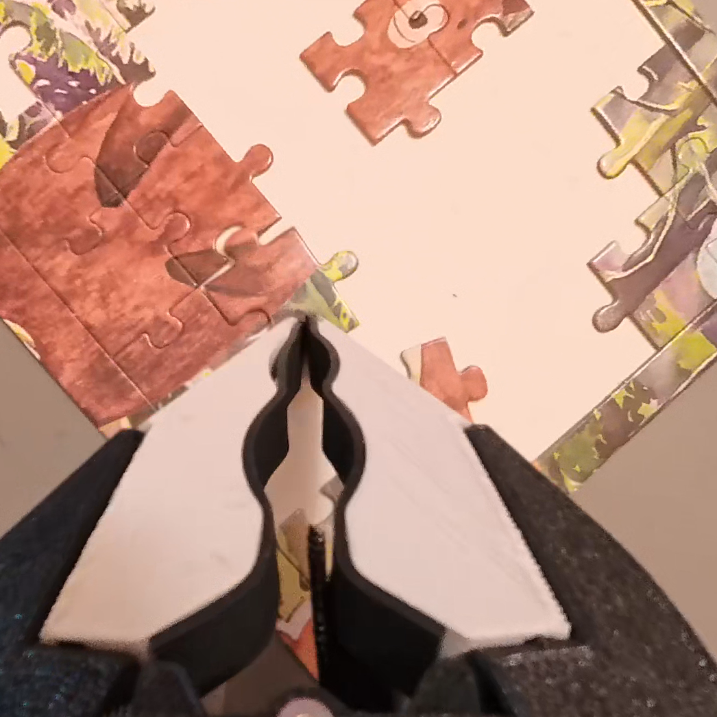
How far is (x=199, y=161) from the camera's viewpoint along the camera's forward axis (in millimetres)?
156

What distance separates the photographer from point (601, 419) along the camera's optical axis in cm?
17.1

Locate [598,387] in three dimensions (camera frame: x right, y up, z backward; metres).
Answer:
(0.071, -0.009, -0.172)

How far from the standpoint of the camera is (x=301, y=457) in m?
0.16

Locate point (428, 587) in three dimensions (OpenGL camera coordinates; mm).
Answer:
(8, -29, -69)

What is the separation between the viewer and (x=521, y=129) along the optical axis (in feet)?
0.56

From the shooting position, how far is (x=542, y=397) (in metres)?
0.17

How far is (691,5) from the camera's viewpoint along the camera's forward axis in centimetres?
18.2

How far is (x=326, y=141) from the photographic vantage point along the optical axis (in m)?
0.16

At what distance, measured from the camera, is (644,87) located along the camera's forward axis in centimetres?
17.9

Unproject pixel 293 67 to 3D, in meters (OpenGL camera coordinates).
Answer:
(-0.020, 0.084, -0.162)

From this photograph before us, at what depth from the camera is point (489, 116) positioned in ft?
0.56
